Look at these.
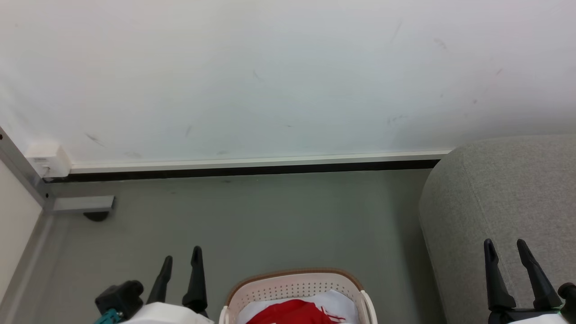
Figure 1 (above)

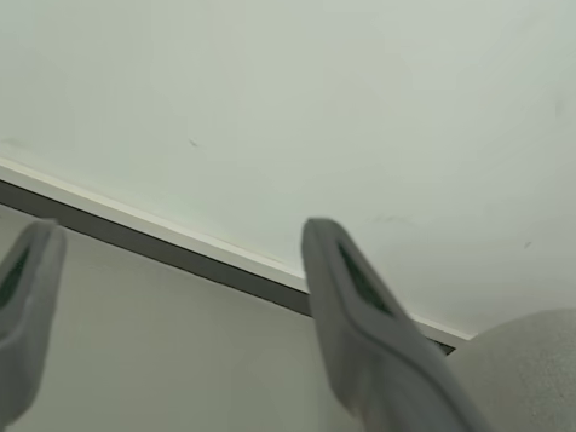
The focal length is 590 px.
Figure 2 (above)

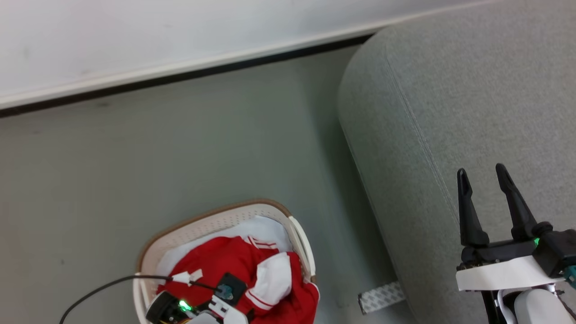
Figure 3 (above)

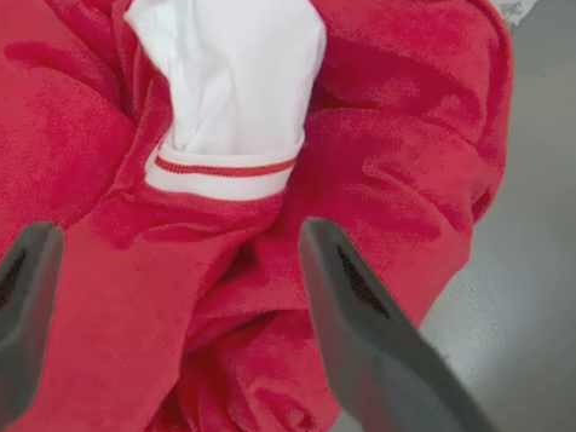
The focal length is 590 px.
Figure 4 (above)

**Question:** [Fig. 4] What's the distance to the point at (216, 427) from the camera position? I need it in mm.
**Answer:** 186 mm

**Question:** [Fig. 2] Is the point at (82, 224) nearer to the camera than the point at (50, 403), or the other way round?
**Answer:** the point at (50, 403)

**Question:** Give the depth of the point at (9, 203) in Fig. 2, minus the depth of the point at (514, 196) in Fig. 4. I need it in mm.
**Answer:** 331 mm

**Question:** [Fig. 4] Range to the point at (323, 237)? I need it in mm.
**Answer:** 99 mm

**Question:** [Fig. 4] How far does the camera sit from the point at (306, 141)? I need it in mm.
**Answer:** 203 mm

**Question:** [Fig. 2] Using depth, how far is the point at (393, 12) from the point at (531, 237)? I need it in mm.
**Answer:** 399 mm

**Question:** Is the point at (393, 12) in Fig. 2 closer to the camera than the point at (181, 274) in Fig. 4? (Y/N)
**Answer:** N

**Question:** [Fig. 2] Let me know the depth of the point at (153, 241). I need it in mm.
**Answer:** 800 mm

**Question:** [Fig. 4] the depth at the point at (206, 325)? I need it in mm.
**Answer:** 188 mm

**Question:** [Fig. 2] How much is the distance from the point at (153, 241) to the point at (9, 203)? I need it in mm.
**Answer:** 201 mm

